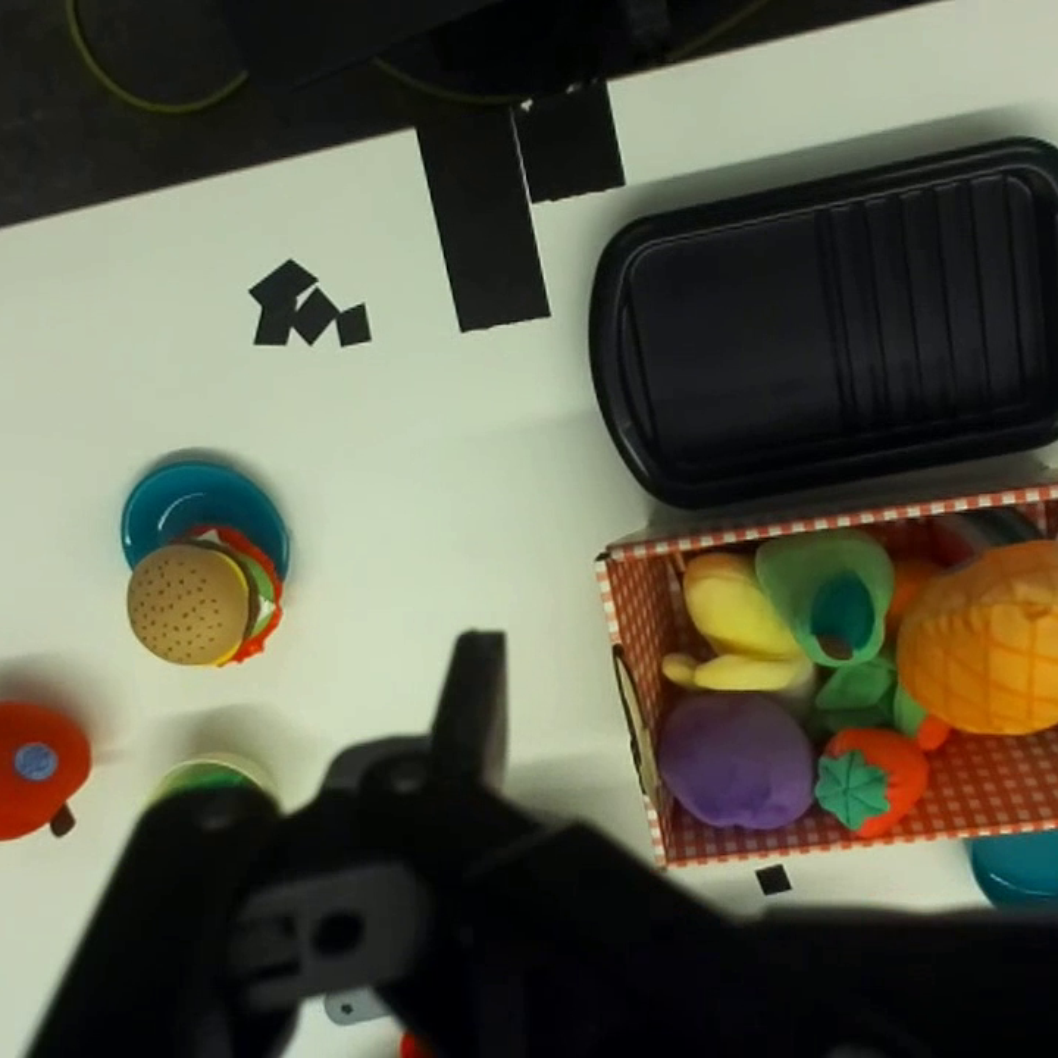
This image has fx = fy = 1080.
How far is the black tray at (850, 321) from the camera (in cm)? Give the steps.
Physical size ≈ 15.6 cm
Opposite edges: (822, 181), (884, 474)
Size in the image = √((884 − 822)² + (474 − 181)²) = 299 px
Depth = focal length × physical size / size in the image = 1080 × 15.6 / 299 = 56.3 cm
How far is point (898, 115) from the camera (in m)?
0.540
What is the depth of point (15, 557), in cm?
65.5
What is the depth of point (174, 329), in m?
0.605
